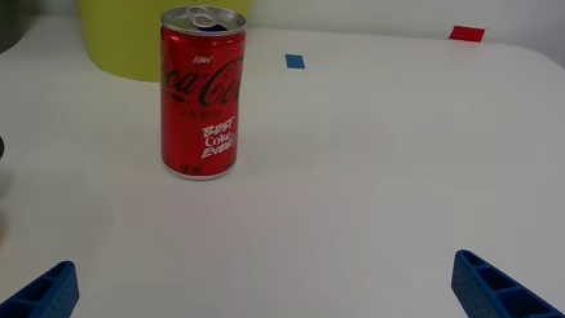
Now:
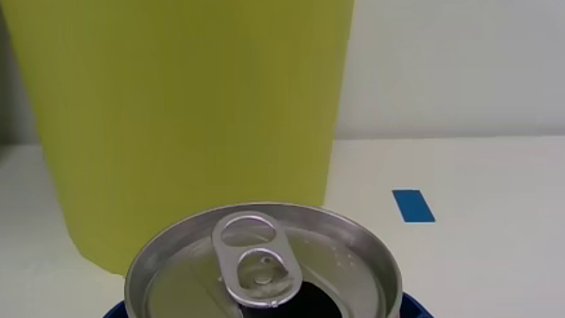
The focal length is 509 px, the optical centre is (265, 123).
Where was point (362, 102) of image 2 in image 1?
[278, 4]
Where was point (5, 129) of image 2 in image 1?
[35, 4]
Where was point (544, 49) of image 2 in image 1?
out of view
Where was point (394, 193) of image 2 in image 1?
[286, 55]
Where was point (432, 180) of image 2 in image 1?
[312, 51]
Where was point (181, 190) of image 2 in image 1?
hidden
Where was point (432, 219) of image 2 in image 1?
[303, 67]
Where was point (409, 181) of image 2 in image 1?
[296, 51]
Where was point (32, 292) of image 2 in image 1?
[75, 80]
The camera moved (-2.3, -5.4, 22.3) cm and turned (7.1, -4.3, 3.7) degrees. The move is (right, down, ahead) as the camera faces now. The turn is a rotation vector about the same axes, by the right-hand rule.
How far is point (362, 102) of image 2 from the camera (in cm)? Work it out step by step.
Match in image 1: (278, 4)
Lens distortion: small
With the camera's turn undone = (278, 4) rotated by (-7.1, 4.3, -3.7) degrees = (310, 67)
Parallax in x = 310 - 362 = -52 px
Pixels from centre = 310 - 265 = 45 px
Depth = (focal length × move right - pixels from centre × move ahead) / parallax = (509 × (-2.3) - 45 × 22.3) / (-52) = (-1170.7 - 1003.5) / (-52) = -2174.2 / (-52) = 41.8 cm
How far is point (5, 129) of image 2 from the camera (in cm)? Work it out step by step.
Match in image 1: (35, 4)
Lens distortion: small
With the camera's turn undone = (35, 4) rotated by (-7.1, 4.3, -3.7) degrees = (79, 85)
Parallax in x = 79 - 5 = 74 px
Pixels from centre = 79 - 265 = -186 px
Depth = (focal length × move right - pixels from centre × move ahead) / parallax = (509 × (-2.3) - (-186) × 22.3) / 74 = (-1170.7 - (-4147.8)) / 74 = 2977.1 / 74 = 40.2 cm
